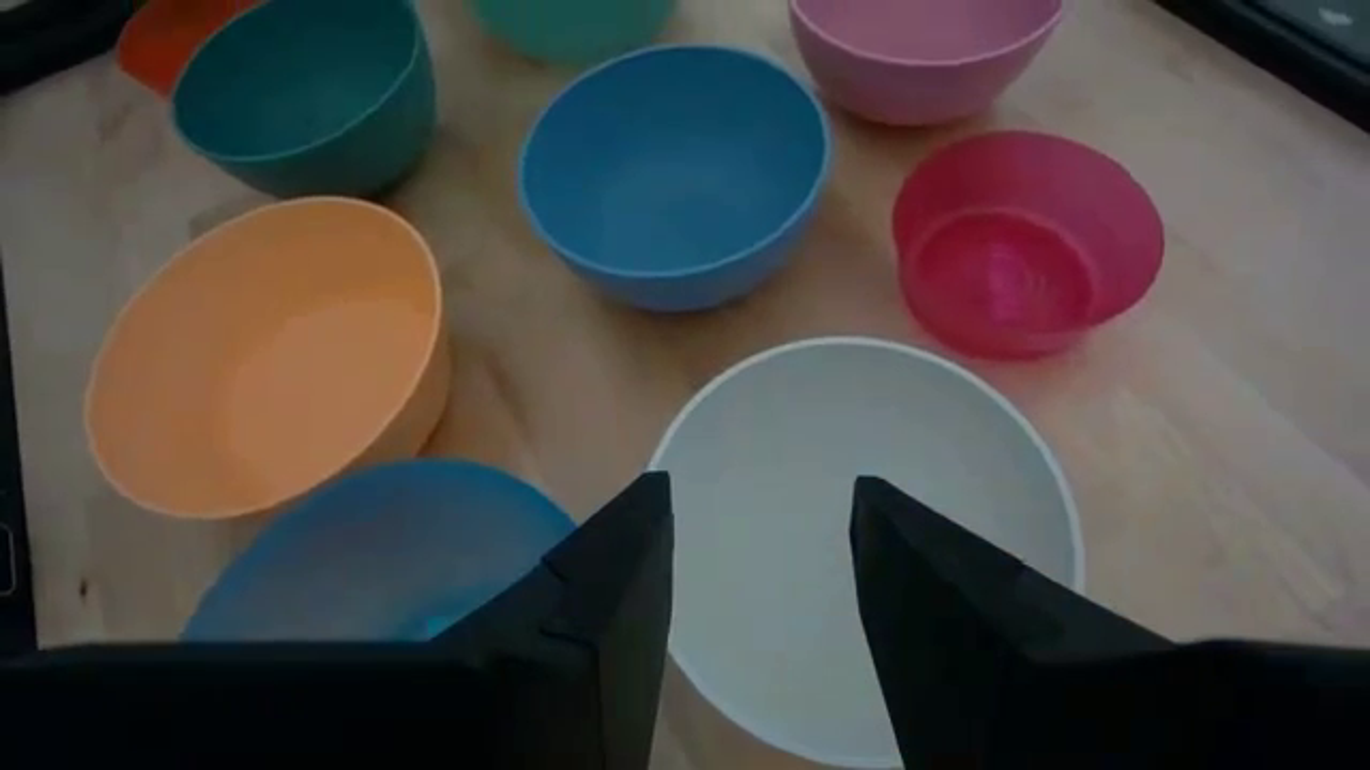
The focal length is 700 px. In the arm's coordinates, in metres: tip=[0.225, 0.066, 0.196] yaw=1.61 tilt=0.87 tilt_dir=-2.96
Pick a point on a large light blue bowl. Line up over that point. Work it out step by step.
Large light blue bowl: pixel (673, 170)
Spot straight below the gripper: (795, 661)
Gap right in the picture ~ -0.051 m
Gap up in the picture ~ 0.263 m
Picture right, in the arm's axes = (cos(yaw), sin(yaw)) = (cos(1.61), sin(1.61)) = (-0.039, 0.999)
Picture up, in the arm's axes = (-sin(yaw), cos(yaw)) = (-0.999, -0.039)
Move = gap right * picture right + gap up * picture up = -0.051 * (-0.039, 0.999) + 0.263 * (-0.999, -0.039) = (-0.261, -0.061) m
Goal = tip + move = (0.225, 0.066) + (-0.261, -0.061) = (-0.036, 0.005) m
Length of the move = sqrt((-0.261)**2 + (-0.061)**2) = 0.268 m
Lined up before moving (within 0.02 m)? 0.268 >= 0.02, so no
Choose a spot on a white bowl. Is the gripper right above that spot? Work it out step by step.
White bowl: pixel (835, 409)
Spot straight below the gripper: (795, 661)
Gap right in the picture ~ 0.024 m
Gap up in the picture ~ 0.094 m
Picture right, in the arm's axes = (cos(yaw), sin(yaw)) = (cos(1.61), sin(1.61)) = (-0.039, 0.999)
Picture up, in the arm's axes = (-sin(yaw), cos(yaw)) = (-0.999, -0.039)
Move = gap right * picture right + gap up * picture up = 0.024 * (-0.039, 0.999) + 0.094 * (-0.999, -0.039) = (-0.095, 0.020) m
Goal = tip + move = (0.225, 0.066) + (-0.095, 0.020) = (0.130, 0.086) m
Length of the move = sqrt((-0.095)**2 + 0.020**2) = 0.097 m
Lined up (within 0.02 m)? 0.097 >= 0.02, so no
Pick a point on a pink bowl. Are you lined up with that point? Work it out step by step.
Pink bowl: pixel (915, 65)
Spot straight below the gripper: (795, 661)
Gap right in the picture ~ 0.078 m
Gap up in the picture ~ 0.266 m
Picture right, in the arm's axes = (cos(yaw), sin(yaw)) = (cos(1.61), sin(1.61)) = (-0.039, 0.999)
Picture up, in the arm's axes = (-sin(yaw), cos(yaw)) = (-0.999, -0.039)
Move = gap right * picture right + gap up * picture up = 0.078 * (-0.039, 0.999) + 0.266 * (-0.999, -0.039) = (-0.269, 0.068) m
Goal = tip + move = (0.225, 0.066) + (-0.269, 0.068) = (-0.044, 0.134) m
Length of the move = sqrt((-0.269)**2 + 0.068**2) = 0.277 m
Lined up (within 0.02 m)? 0.277 >= 0.02, so no
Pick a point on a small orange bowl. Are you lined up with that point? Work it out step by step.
Small orange bowl: pixel (272, 366)
Spot straight below the gripper: (795, 661)
Gap right in the picture ~ -0.277 m
Gap up in the picture ~ 0.159 m
Picture right, in the arm's axes = (cos(yaw), sin(yaw)) = (cos(1.61), sin(1.61)) = (-0.039, 0.999)
Picture up, in the arm's axes = (-sin(yaw), cos(yaw)) = (-0.999, -0.039)
Move = gap right * picture right + gap up * picture up = -0.277 * (-0.039, 0.999) + 0.159 * (-0.999, -0.039) = (-0.148, -0.283) m
Goal = tip + move = (0.225, 0.066) + (-0.148, -0.283) = (0.077, -0.217) m
Length of the move = sqrt((-0.148)**2 + (-0.283)**2) = 0.319 m
Lined up (within 0.02 m)? 0.319 >= 0.02, so no
